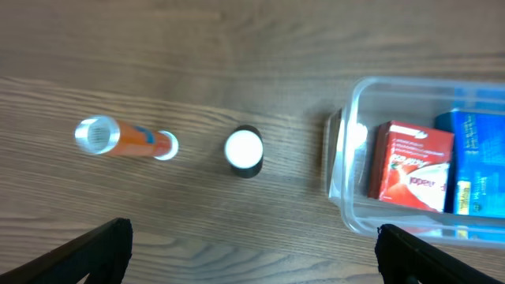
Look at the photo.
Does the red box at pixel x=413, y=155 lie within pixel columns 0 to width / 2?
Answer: no
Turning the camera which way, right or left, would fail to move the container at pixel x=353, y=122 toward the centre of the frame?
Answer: left
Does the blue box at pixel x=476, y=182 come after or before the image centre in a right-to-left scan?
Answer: before
